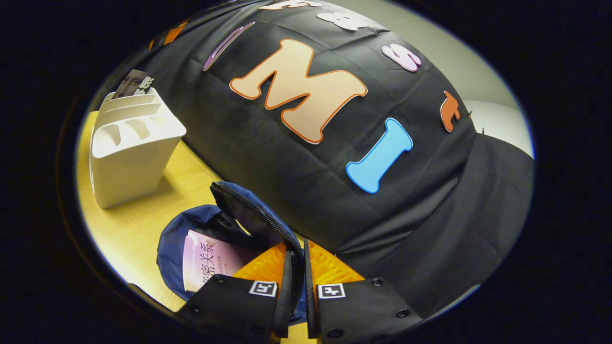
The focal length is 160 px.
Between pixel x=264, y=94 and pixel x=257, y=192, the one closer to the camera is pixel x=264, y=94.
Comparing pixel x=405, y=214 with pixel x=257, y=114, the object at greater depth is pixel x=405, y=214.
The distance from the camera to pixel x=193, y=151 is 51.0 centimetres.
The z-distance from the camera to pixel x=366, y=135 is 45.2 centimetres.
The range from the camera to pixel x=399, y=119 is 44.0 centimetres.
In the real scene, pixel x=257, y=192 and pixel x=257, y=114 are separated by 30.4 centimetres, point to point.
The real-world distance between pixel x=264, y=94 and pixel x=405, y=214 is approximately 75.0 centimetres.
